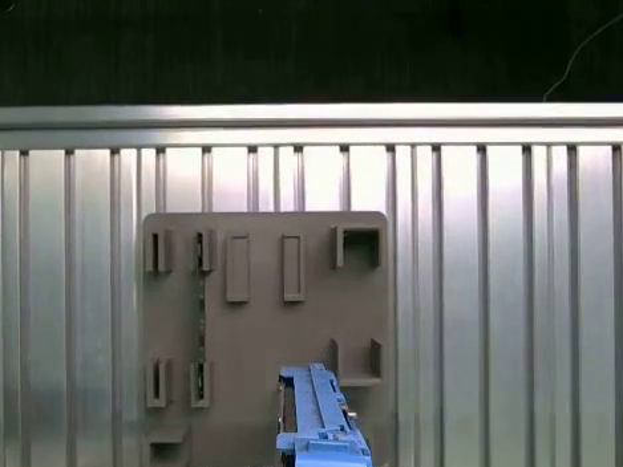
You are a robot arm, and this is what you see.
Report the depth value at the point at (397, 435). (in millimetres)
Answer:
447 millimetres from the camera.
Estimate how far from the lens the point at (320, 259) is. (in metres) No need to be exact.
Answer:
The point at (320, 259) sits about 0.44 metres away.
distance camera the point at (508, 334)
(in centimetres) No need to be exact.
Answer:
46 centimetres or so.
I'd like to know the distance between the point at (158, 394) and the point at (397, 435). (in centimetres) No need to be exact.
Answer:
That's roughly 21 centimetres.
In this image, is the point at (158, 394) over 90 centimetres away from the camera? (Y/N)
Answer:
N
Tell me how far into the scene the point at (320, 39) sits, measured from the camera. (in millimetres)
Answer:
I'd say 1304 millimetres.
